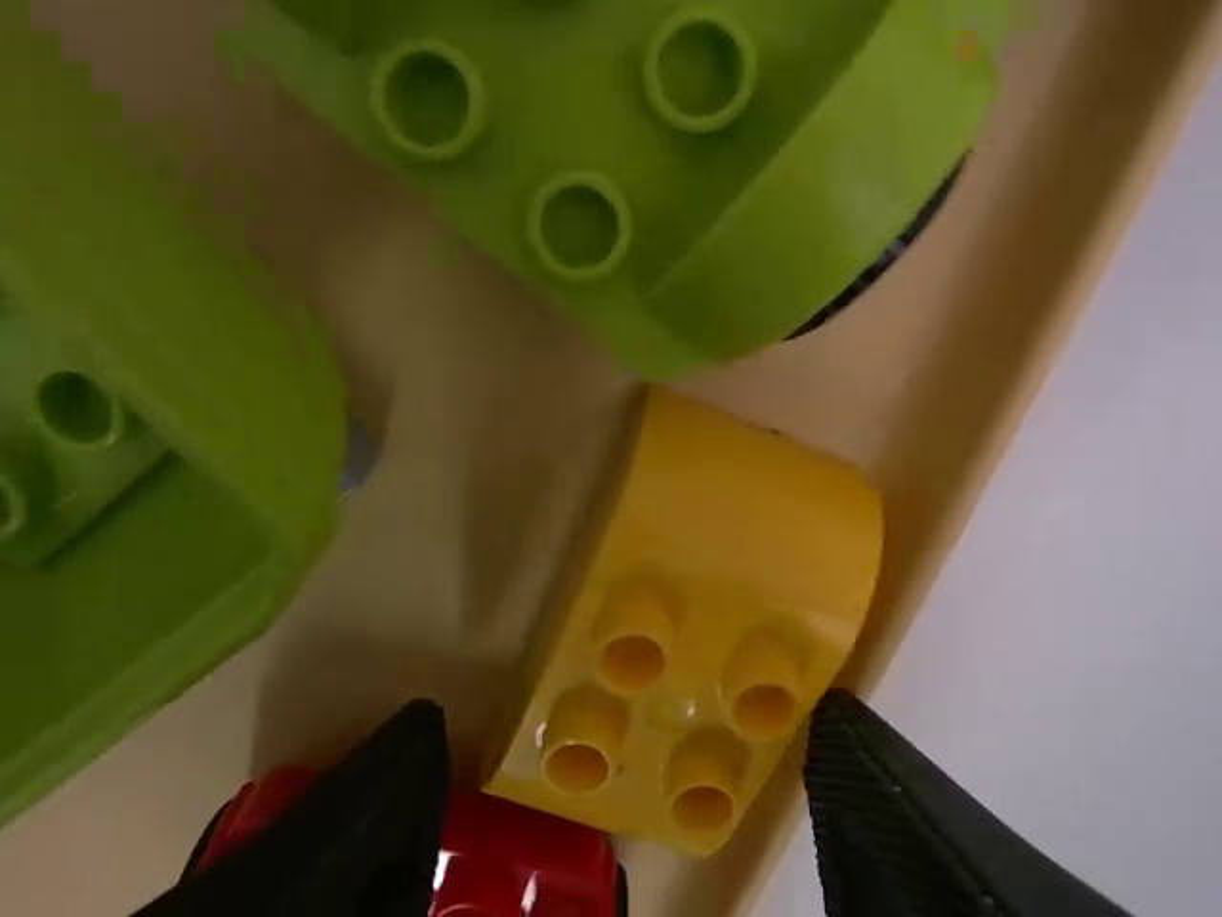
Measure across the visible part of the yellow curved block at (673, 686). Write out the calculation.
Physical span ≈ 5.2 cm
Opposite edges: (607, 830), (788, 440)
Span in pixels = √((788 - 607)² + (830 - 440)²) = 430 px
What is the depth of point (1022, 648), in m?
0.112
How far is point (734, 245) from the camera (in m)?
0.063
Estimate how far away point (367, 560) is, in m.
0.100
